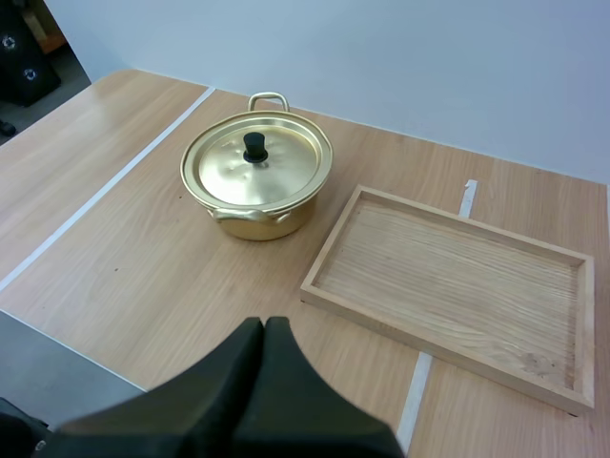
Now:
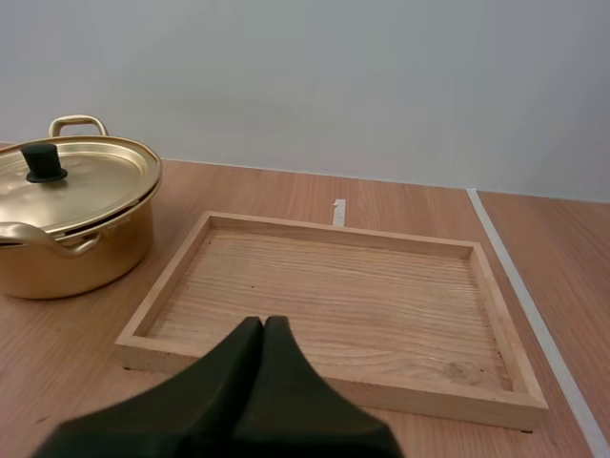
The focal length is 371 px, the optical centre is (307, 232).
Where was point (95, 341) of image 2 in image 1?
[282, 277]
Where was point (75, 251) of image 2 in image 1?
[277, 221]
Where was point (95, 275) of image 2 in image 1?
[282, 231]
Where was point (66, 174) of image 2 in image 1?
[267, 155]
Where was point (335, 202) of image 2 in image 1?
[467, 183]
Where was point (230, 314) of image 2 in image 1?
[371, 278]
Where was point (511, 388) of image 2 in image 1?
[571, 385]
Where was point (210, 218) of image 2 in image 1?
[361, 192]
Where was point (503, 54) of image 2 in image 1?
out of view
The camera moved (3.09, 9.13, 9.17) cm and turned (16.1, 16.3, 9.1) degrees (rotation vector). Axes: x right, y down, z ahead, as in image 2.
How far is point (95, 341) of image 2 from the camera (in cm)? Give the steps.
Match in image 1: (282, 277)
Lens distortion: small
With the camera's turn undone = (282, 277) rotated by (-16.1, -16.3, -9.1) degrees = (182, 410)
Disparity in x = 182 − 95 = 87 px
Pixels from centre = 182 − 307 = -125 px
Depth = (focal length × move right − pixels from centre × move ahead) / disparity = (371 × 3.09 − (-125) × 9.17) / 87 = (1146.39 − (-1146.25)) / 87 = 2292.64 / 87 = 26.4 cm
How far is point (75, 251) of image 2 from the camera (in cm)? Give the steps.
Match in image 1: (277, 221)
Lens distortion: small
With the camera's turn undone = (277, 221) rotated by (-16.1, -16.3, -9.1) degrees = (169, 345)
Disparity in x = 169 − 75 = 94 px
Pixels from centre = 169 − 307 = -138 px
Depth = (focal length × move right − pixels from centre × move ahead) / disparity = (371 × 3.09 − (-138) × 9.17) / 94 = (1146.39 − (-1265.46)) / 94 = 2411.85 / 94 = 25.7 cm
